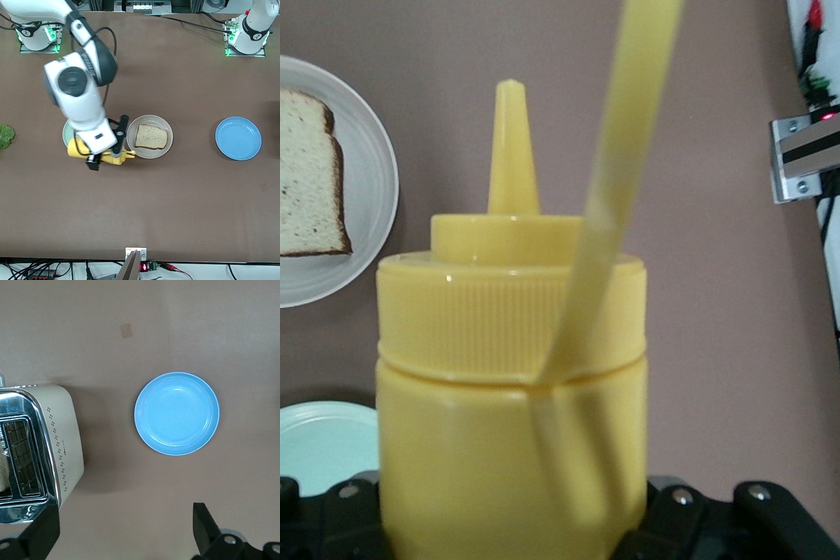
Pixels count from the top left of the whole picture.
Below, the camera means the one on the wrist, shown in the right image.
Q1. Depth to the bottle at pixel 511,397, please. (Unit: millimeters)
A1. Depth: 73 mm.

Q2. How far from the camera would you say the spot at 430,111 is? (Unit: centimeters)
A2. It's roughly 39.2 cm from the lens.

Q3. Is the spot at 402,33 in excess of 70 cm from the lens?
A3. no

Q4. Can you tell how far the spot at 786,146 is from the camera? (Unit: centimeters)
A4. It's roughly 42.5 cm from the lens.

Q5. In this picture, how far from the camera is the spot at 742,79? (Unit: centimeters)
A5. Approximately 44.0 cm.

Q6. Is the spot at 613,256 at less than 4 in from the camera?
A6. yes

